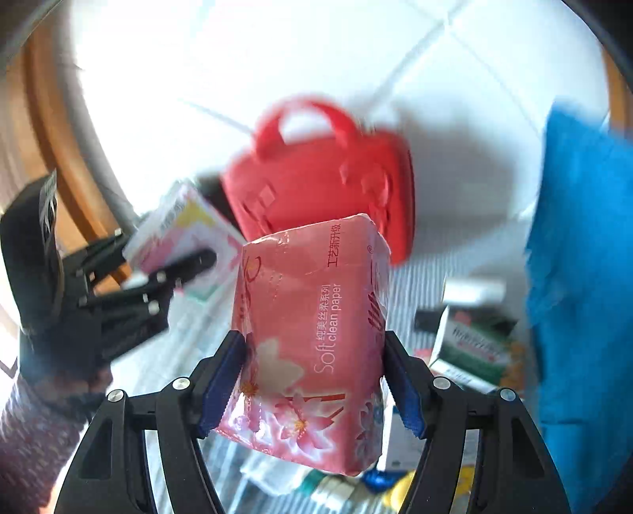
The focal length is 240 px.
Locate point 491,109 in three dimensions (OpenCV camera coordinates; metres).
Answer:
(0.363, -0.324, 0.310)

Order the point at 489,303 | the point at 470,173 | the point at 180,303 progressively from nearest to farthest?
the point at 489,303
the point at 470,173
the point at 180,303

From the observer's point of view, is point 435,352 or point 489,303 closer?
point 435,352

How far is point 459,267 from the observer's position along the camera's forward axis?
39.1cm

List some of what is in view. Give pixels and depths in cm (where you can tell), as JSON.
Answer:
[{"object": "blue crate", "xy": [585, 276]}, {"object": "red hard-shell case", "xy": [325, 178], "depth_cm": 33.3}]

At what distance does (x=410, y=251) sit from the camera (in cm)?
41.9

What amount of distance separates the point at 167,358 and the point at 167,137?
1.753 feet

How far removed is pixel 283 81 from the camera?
0.373 m

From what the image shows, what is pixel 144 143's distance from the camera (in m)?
0.501

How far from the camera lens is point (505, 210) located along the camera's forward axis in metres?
0.450

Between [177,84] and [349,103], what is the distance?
1.322ft

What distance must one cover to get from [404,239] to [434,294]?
10.6cm

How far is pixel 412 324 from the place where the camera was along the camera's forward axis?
0.339 m

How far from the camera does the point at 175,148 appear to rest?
1.666ft

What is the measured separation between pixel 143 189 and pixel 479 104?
92.6 centimetres

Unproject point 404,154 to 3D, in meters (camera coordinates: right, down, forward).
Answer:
(0.136, -0.169, 0.313)

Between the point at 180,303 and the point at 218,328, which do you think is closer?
the point at 218,328

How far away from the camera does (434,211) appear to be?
513 millimetres
